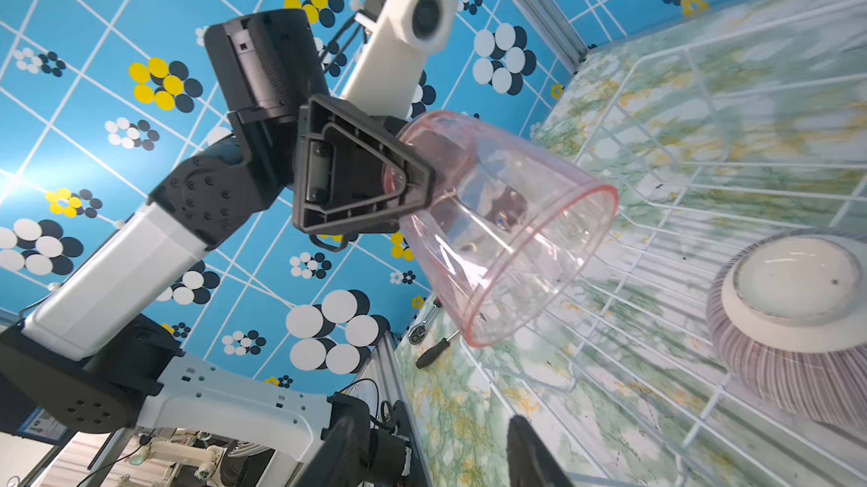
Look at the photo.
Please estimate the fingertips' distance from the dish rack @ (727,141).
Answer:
0.422 m
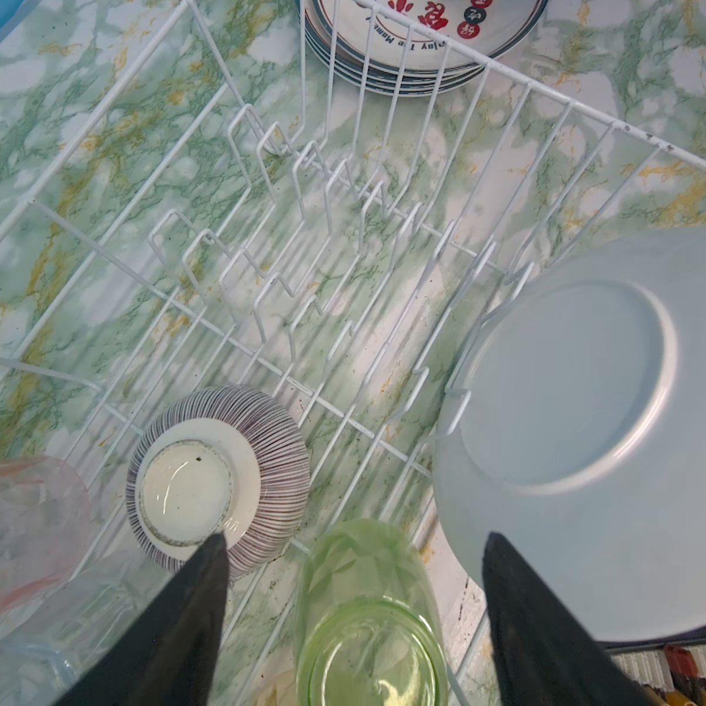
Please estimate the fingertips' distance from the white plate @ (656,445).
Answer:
0.124 m
